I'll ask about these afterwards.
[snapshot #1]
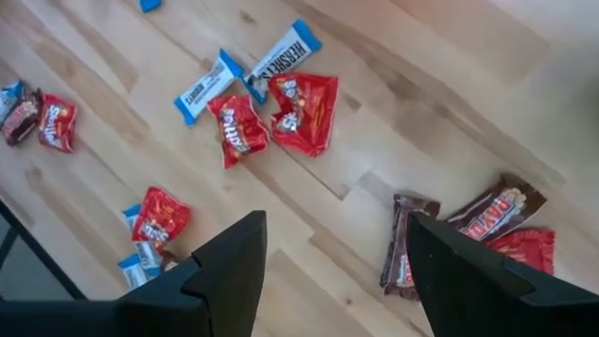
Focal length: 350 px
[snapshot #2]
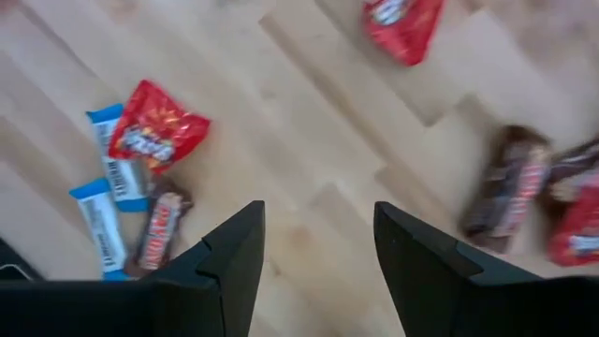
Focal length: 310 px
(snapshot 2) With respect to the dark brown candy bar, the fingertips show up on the left side of the frame.
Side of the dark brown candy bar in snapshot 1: right.
